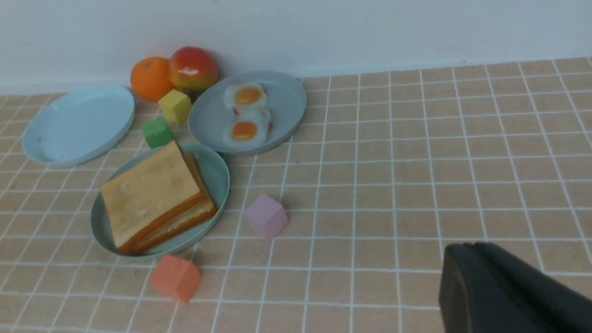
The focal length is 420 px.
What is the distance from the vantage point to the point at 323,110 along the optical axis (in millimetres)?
639

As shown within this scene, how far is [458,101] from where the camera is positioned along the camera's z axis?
60.1 centimetres

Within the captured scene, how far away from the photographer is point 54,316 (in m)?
0.483

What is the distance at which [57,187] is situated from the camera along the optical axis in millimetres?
628

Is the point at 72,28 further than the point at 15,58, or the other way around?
the point at 15,58

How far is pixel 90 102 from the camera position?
0.752 meters

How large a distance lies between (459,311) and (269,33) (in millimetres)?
638

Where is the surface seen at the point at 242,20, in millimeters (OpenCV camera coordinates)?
(-97, -240, 657)

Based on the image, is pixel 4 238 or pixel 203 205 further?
pixel 4 238

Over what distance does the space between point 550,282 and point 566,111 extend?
1.829ft

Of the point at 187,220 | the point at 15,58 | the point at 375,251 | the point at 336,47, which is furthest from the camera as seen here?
the point at 15,58

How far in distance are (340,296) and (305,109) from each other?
307 mm

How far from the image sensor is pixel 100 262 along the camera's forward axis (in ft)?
1.715

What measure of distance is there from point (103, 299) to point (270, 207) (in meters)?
0.219

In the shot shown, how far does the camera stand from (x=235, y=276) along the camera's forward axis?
47.7cm

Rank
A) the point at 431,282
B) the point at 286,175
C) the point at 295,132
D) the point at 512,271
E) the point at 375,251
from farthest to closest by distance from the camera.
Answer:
the point at 295,132 → the point at 286,175 → the point at 375,251 → the point at 431,282 → the point at 512,271

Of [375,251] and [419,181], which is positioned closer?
[375,251]

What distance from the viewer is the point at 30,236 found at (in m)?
0.572

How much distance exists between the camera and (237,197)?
1.818 feet

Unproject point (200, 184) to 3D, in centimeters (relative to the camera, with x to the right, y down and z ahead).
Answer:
(-13.4, 1.3, 54.0)

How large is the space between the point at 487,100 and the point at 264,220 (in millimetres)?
359

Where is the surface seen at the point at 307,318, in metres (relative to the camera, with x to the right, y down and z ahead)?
(0.003, 0.148, 0.431)

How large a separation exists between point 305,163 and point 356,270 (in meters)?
0.176
